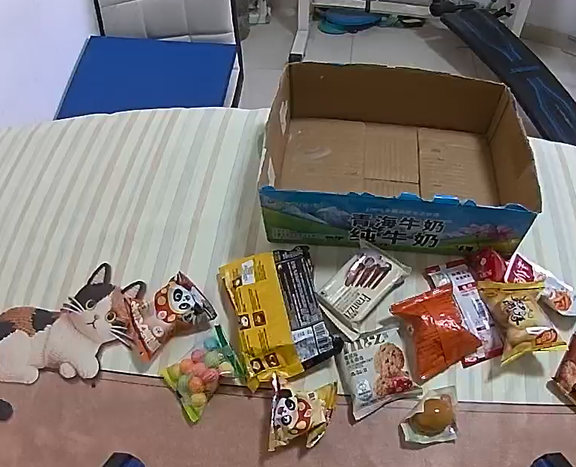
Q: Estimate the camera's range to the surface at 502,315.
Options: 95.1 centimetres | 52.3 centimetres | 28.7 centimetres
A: 52.3 centimetres
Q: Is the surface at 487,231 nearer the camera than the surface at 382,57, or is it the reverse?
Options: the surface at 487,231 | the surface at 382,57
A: the surface at 487,231
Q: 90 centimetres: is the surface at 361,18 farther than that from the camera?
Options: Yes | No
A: Yes
